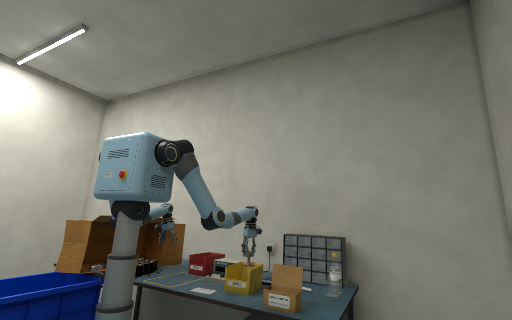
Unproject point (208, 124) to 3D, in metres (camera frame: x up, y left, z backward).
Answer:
(0.367, 0.491, -2.636)

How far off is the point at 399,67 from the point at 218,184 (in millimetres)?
1766

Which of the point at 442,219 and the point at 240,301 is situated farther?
the point at 442,219

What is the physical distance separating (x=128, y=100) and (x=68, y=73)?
0.679 meters

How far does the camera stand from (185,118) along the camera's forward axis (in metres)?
2.812

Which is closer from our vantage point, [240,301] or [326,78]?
[240,301]

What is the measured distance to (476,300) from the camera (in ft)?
4.666

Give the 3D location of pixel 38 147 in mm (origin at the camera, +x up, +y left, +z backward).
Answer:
(141, 2445, -2868)

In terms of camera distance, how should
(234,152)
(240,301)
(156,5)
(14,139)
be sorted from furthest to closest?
(14,139) > (234,152) > (156,5) > (240,301)

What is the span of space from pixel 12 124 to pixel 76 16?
1.476m

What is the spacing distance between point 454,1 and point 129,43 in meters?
2.643

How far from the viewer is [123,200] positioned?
1.163 metres

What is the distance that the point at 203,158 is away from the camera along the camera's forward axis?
8.413ft

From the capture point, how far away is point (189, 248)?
2.396 meters

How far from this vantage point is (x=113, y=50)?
2.503 m

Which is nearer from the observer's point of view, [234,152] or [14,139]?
[234,152]

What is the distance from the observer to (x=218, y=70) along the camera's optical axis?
9.004ft

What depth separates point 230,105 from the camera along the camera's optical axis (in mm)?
2558

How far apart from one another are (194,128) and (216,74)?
24.76 inches

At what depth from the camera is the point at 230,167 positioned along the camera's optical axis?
7.836 feet

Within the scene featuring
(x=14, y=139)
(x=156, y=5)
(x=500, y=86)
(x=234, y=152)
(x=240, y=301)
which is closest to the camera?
(x=240, y=301)

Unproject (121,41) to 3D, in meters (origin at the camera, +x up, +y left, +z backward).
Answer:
(1.099, 1.247, -2.366)

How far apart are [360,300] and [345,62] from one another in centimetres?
177.5
